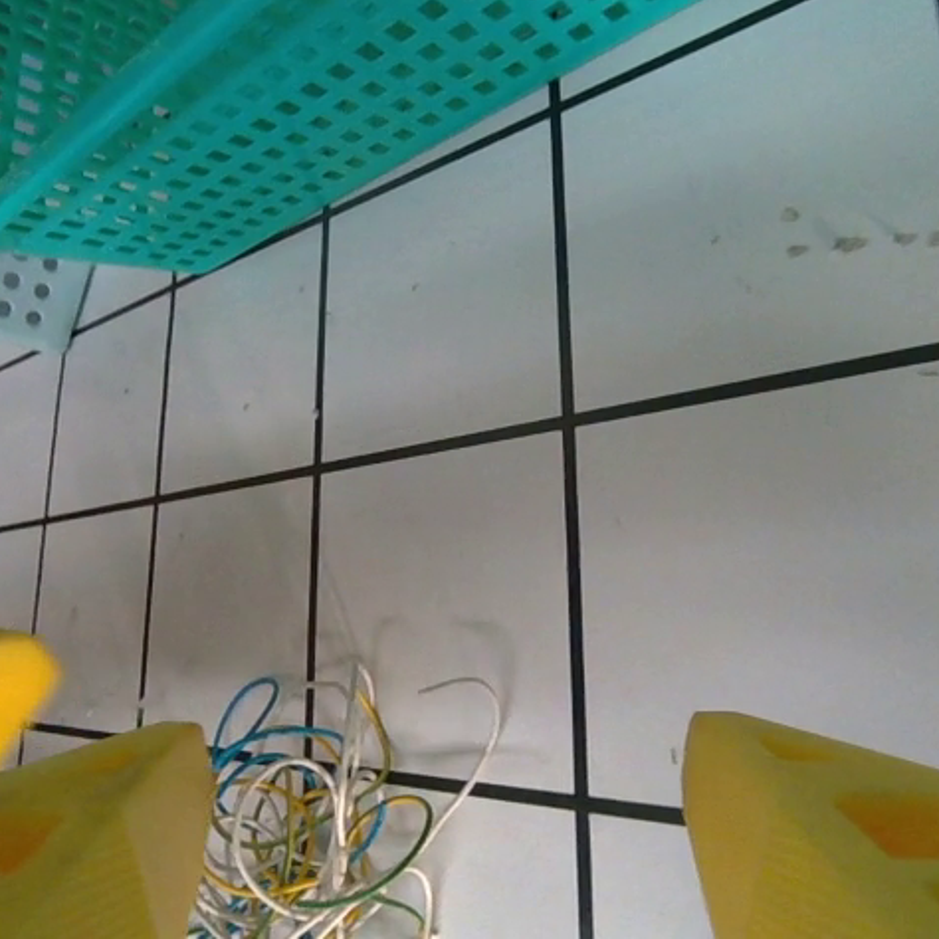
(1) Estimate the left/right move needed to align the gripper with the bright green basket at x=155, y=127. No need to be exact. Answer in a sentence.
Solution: The TCP must translate sideways to align with the bright green basket, by 8 cm left.
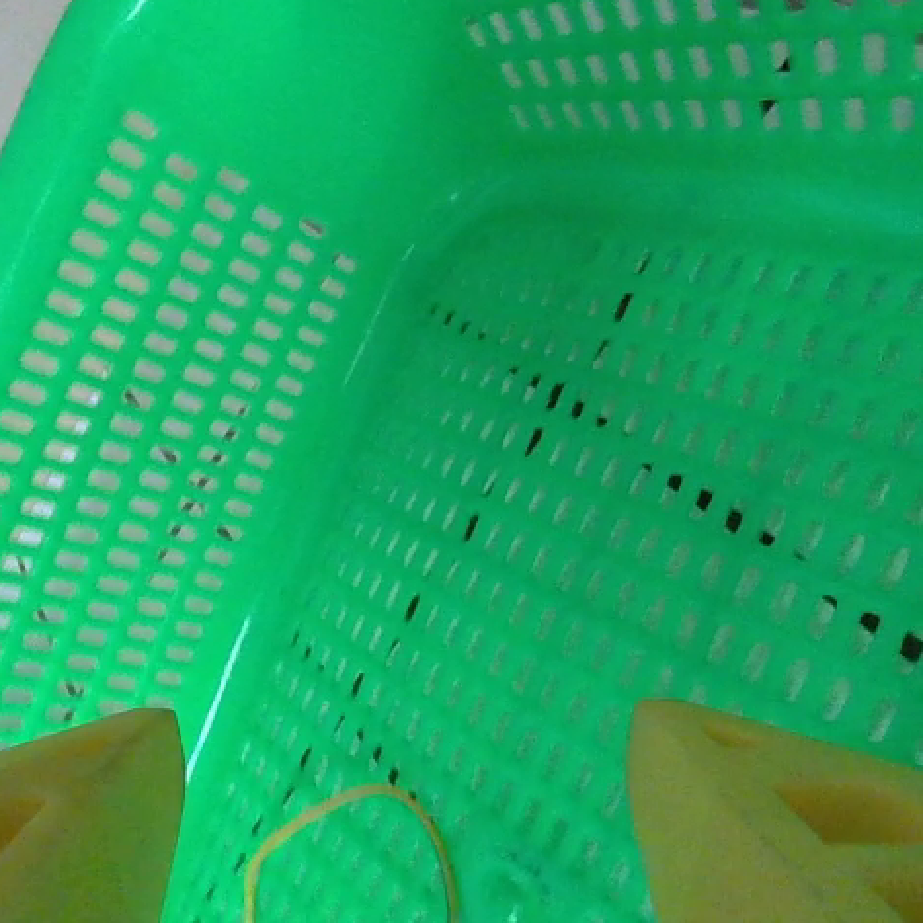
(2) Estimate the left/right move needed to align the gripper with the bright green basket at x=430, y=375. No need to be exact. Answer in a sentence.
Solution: The TCP must translate sideways to align with the bright green basket, by 1 cm right.
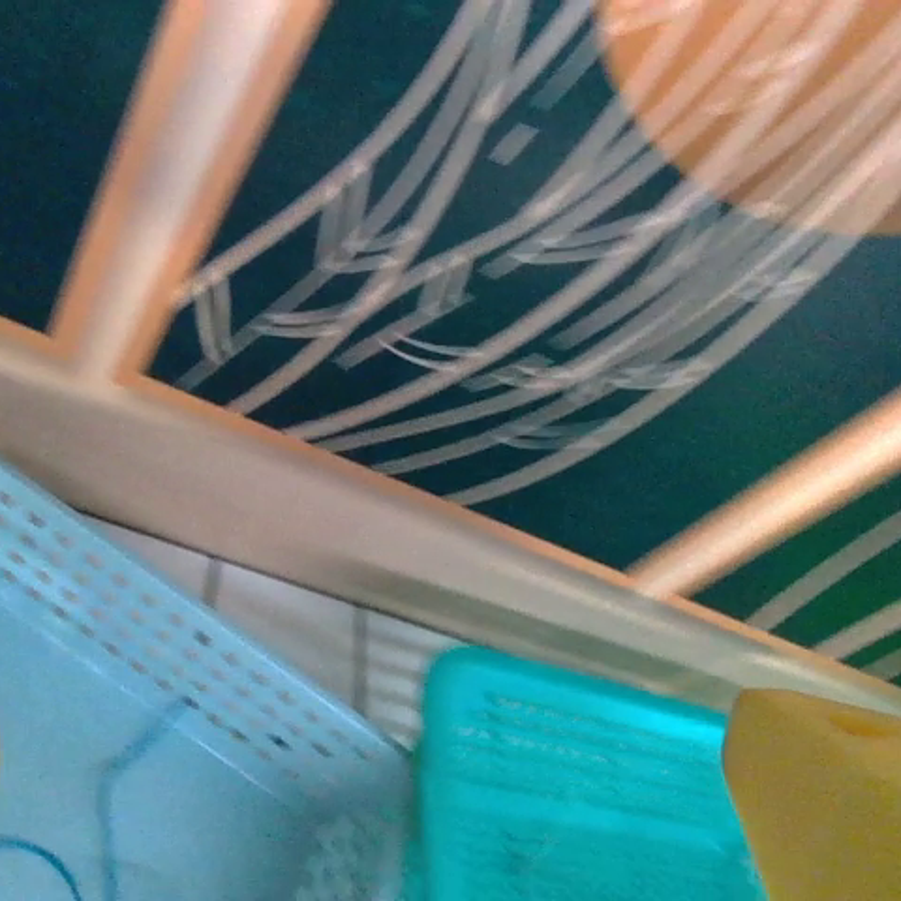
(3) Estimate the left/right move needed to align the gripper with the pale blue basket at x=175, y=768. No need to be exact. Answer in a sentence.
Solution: The TCP must translate sideways to align with the pale blue basket at x=175, y=768, by 8 cm left.
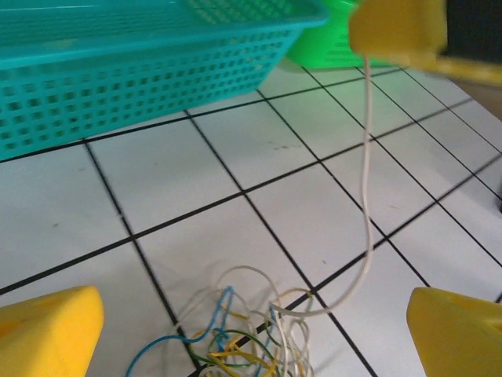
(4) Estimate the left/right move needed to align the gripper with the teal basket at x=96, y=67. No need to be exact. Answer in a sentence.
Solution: The TCP must translate sideways to align with the teal basket at x=96, y=67, by 10 cm left.
